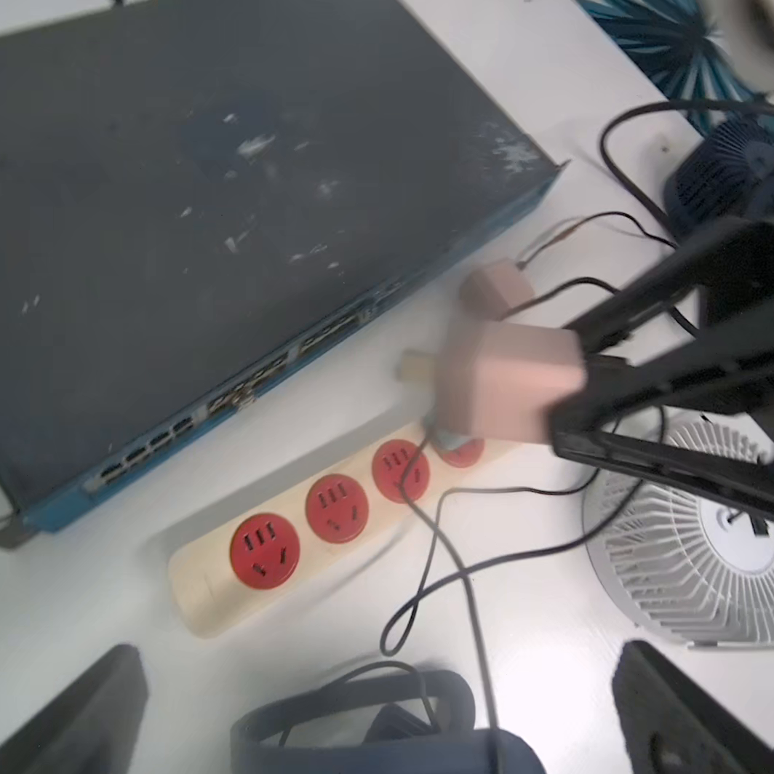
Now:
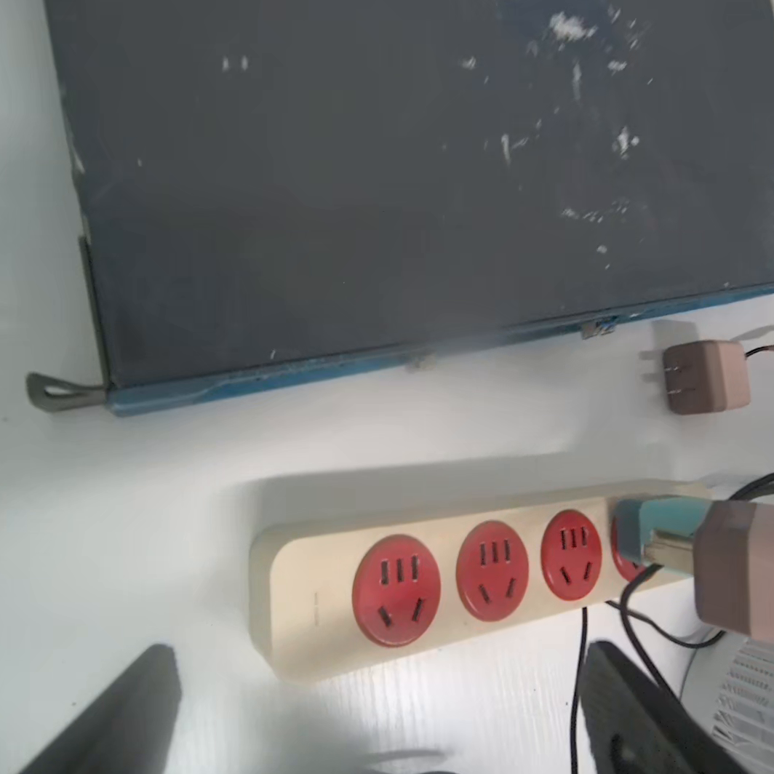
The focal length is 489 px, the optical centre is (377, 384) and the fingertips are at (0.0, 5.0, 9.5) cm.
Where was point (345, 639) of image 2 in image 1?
[237, 596]
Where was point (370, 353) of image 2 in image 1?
[187, 412]
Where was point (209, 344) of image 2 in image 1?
[69, 460]
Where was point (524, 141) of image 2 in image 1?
[246, 233]
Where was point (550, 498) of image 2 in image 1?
[370, 441]
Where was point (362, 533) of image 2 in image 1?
[225, 526]
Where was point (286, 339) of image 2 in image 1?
[117, 432]
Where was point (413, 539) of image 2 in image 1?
[264, 513]
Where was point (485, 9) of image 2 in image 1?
[186, 174]
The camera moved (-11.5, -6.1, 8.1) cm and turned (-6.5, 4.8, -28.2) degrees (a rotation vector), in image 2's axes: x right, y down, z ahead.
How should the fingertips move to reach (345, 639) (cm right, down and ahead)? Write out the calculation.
In image 1: (237, 596)
Lens distortion: small
With the camera's turn undone = (237, 596) rotated by (6.5, -4.8, 28.2) degrees = (127, 441)
Shift in x = 127 - 345 = -218 px
Pixels from centre = 127 - 377 = -250 px
Depth = (focal length * move right - pixels from centre * move ahead) / shift = (489 * (-11.5) - (-250) * 8.1) / (-218) = (-5623.5 - (-2025)) / (-218) = -3598.5 / (-218) = 16.5 cm
Right of the camera ≈ -1.1 cm
Down from the camera ≈ 8.1 cm
From the fingertips = (right, down, depth) - fingertips = (-1.1, 8.1, 16.5) - (0.0, 5.0, 9.5) = (-1.1, 3.1, 7.0) cm
Between the fingers? no
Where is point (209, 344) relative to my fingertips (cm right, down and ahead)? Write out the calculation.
In image 1: (69, 460)
Lens distortion: small
With the camera's turn undone = (69, 460) rotated by (6.5, -4.8, 28.2) degrees = (22, 234)
Shift in x = 22 - 209 = -187 px
Pixels from centre = 22 - 377 = -355 px
Depth = (focal length * move right - pixels from centre * move ahead) / shift = (489 * (-11.5) - (-355) * 8.1) / (-187) = (-5623.5 - (-2875.5)) / (-187) = -2748 / (-187) = 14.7 cm
Right of the camera = (x - centre x) * depth / focal length = (209 - 377) * 14.7 / 489 = -5.1 cm
Down from the camera = (y - centre y) * depth / focal length = (344 - 384) * 14.7 / 489 = -1.2 cm
From the fingertips = (right, down, depth) - fingertips = (-5.1, -1.2, 14.7) - (0.0, 5.0, 9.5) = (-5.1, -6.2, 5.2) cm
Between the fingers? no
